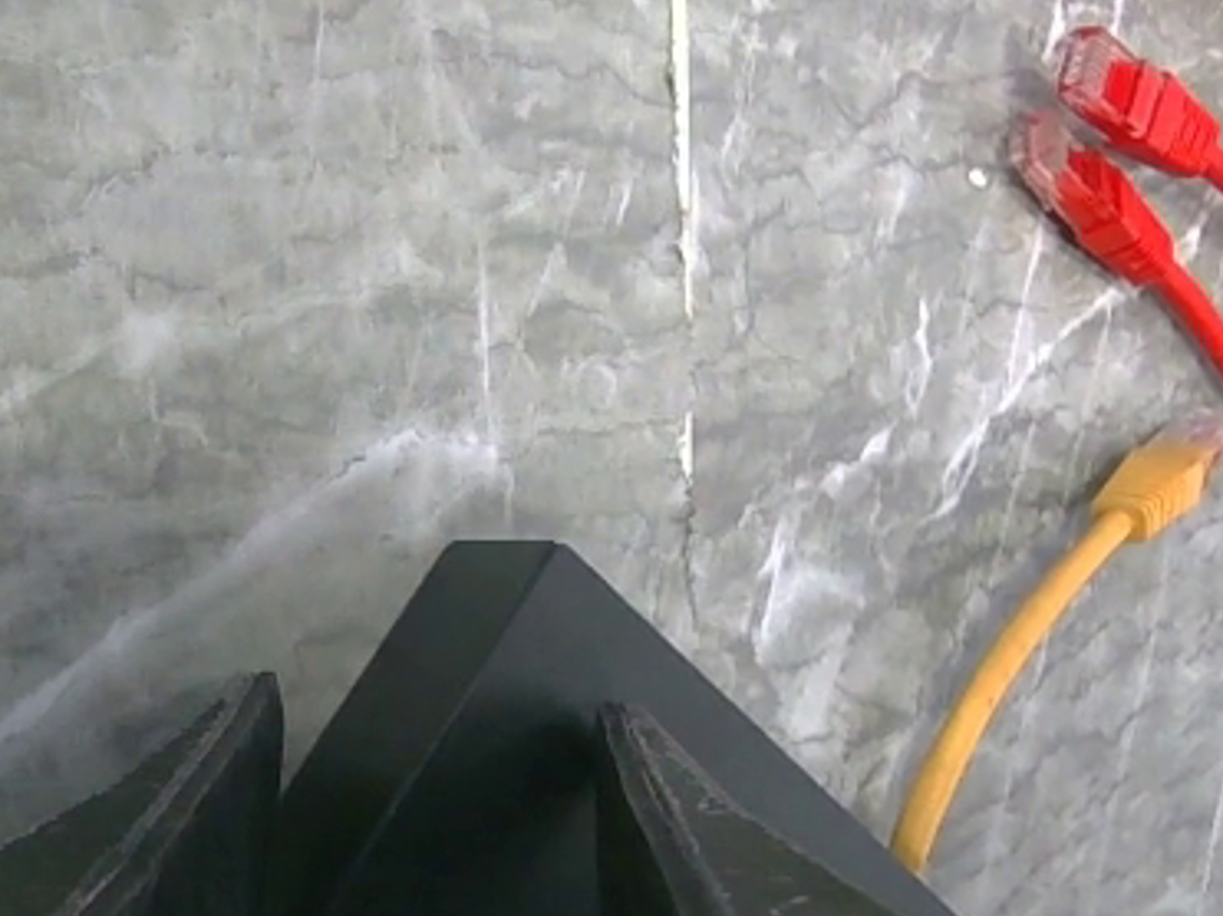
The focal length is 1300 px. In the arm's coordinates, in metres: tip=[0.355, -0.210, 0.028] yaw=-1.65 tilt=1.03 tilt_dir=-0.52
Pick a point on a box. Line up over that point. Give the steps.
Box: at (469, 864)
Where the gripper would land: (424, 724)
Gap right in the picture: about 0.005 m
Gap up in the picture: about -0.018 m
Picture right, in the arm's axes = (cos(yaw), sin(yaw)) = (cos(-1.65), sin(-1.65)) = (-0.079, -0.997)
Picture up, in the arm's axes = (-sin(yaw), cos(yaw)) = (0.997, -0.079)
Move = gap right * picture right + gap up * picture up = 0.005 * (-0.079, -0.997) + (-0.018) * (0.997, -0.079) = (-0.018, -0.004) m
Goal = tip + move = (0.355, -0.210) + (-0.018, -0.004) = (0.337, -0.214) m
Length of the move = sqrt((-0.018)^2 + (-0.004)^2) = 0.018 m
Already lined up (within 0.02 m)? 0.018 < 0.02, so yes
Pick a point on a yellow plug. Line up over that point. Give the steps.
Yellow plug: at (1162, 476)
Where the gripper would land: (424, 724)
Gap right in the picture: about 0.163 m
Gap up in the picture: about 0.038 m
Picture right, in the arm's axes = (cos(yaw), sin(yaw)) = (cos(-1.65), sin(-1.65)) = (-0.079, -0.997)
Picture up, in the arm's axes = (-sin(yaw), cos(yaw)) = (0.997, -0.079)
Move = gap right * picture right + gap up * picture up = 0.163 * (-0.079, -0.997) + 0.038 * (0.997, -0.079) = (0.025, -0.166) m
Goal = tip + move = (0.355, -0.210) + (0.025, -0.166) = (0.380, -0.376) m
Length of the move = sqrt(0.025^2 + (-0.166)^2) = 0.168 m
Already lined up (within 0.02 m)? 0.168 >= 0.02, so no
